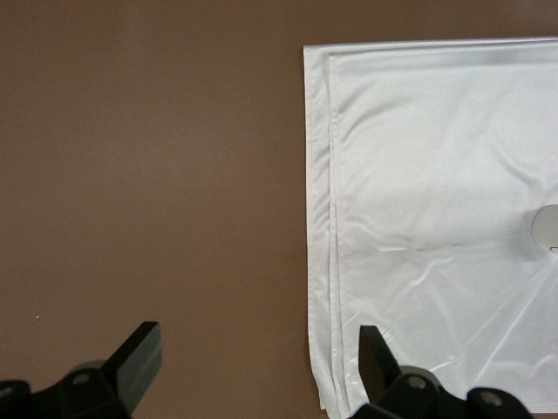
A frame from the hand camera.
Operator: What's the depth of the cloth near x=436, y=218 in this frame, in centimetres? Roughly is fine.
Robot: 62 centimetres
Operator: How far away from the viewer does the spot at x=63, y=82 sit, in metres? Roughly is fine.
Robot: 0.58 metres
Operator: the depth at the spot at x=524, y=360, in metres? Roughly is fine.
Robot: 0.65 metres
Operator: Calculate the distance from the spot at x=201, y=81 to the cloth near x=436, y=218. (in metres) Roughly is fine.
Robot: 0.49 metres
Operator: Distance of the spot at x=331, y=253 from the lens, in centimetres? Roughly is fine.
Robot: 62 centimetres
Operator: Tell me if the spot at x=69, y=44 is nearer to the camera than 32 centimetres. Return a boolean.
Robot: false
